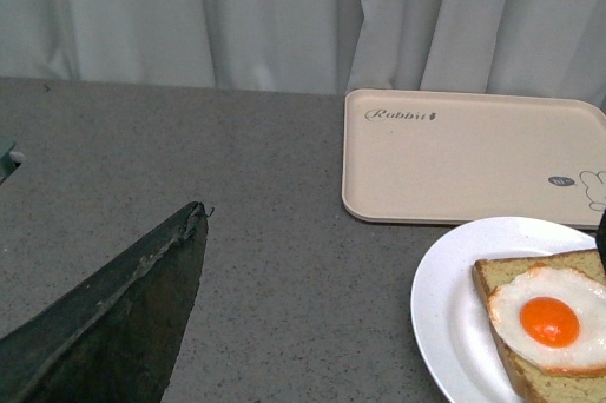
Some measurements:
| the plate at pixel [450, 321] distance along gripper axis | 17.2 cm |
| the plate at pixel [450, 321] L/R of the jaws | right |
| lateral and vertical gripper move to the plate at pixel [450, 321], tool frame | right 6.8 cm, down 25.3 cm |
